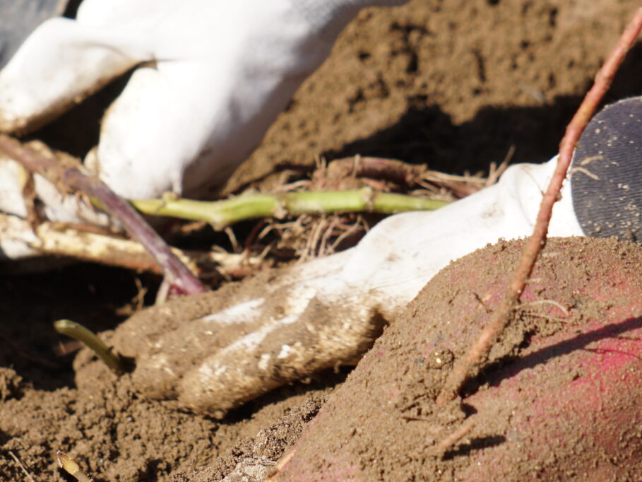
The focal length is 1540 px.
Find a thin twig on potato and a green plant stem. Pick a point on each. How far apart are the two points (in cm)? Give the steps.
Thin twig on potato: at (543, 210), depth ≈ 43.3 cm
Green plant stem: at (289, 203), depth ≈ 62.8 cm
Offset across the image ≈ 8.2 cm
Depth offset = 62.8 − 43.3 = 19.5 cm
Distance = √(offset across the image² + depth offset²) = √(8.2² + 19.5²) = 21.2 cm
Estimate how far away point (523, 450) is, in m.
0.450
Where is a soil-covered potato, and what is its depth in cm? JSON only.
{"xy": [528, 430], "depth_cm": 45.0}
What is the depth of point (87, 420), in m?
0.572
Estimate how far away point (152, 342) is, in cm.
58.0
